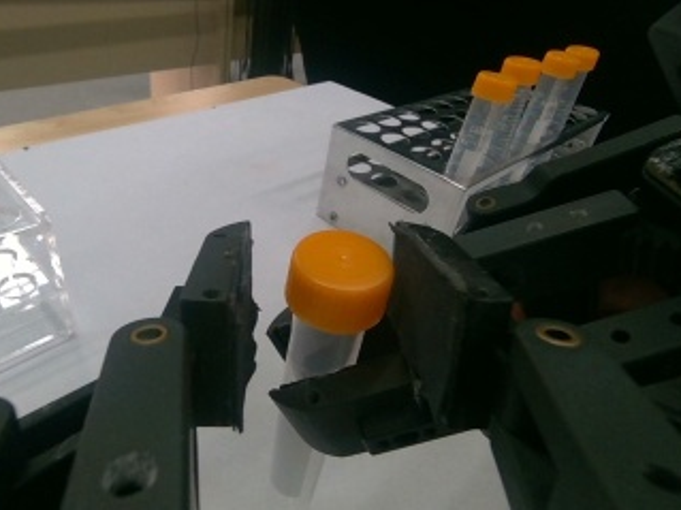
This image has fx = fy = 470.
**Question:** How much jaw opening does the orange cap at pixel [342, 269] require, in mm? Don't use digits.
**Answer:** twenty millimetres

